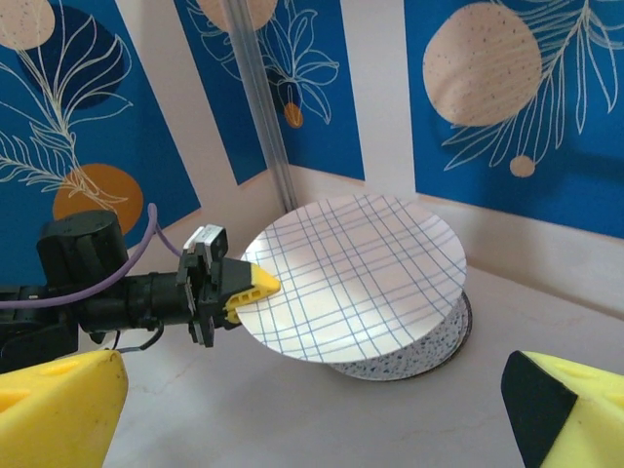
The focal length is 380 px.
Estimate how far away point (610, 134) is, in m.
0.477
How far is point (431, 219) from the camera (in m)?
0.446
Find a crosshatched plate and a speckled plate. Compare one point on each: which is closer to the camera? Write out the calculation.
Crosshatched plate: at (370, 274), depth: about 40.5 cm
Speckled plate: at (429, 356), depth: about 55.6 cm
Comparison: 40.5 < 55.6
Closer: crosshatched plate
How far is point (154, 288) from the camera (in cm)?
38.1
